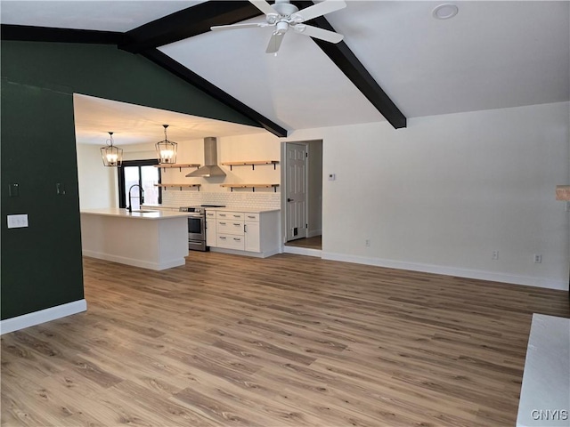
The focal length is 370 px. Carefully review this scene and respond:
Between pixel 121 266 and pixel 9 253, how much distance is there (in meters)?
2.62

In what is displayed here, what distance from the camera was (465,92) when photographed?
178 inches

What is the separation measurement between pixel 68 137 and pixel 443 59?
13.1 feet

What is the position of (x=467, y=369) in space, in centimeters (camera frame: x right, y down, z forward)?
(133, 114, 271)

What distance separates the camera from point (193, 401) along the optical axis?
2.34 metres

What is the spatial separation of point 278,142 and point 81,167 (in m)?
5.54

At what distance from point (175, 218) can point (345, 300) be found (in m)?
3.03

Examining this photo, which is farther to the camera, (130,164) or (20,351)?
(130,164)

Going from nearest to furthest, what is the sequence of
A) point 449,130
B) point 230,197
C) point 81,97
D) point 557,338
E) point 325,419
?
point 557,338 < point 325,419 < point 81,97 < point 449,130 < point 230,197

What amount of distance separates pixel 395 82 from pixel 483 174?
5.94ft

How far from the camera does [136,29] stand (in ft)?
13.0

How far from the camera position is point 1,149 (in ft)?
10.9

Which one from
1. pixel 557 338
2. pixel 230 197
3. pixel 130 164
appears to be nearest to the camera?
pixel 557 338

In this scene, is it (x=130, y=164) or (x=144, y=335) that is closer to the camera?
(x=144, y=335)

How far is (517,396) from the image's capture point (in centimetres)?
236

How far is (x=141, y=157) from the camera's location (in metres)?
9.31

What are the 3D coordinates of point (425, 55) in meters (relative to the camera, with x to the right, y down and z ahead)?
(1.47, -1.65, 3.86)

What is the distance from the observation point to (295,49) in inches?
160

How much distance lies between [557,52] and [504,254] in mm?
2541

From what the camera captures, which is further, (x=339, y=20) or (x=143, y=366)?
(x=339, y=20)

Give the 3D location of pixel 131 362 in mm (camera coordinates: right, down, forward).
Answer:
(-1182, 1148, 2844)

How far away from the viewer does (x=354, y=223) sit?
618 centimetres

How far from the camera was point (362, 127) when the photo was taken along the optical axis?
5957 millimetres
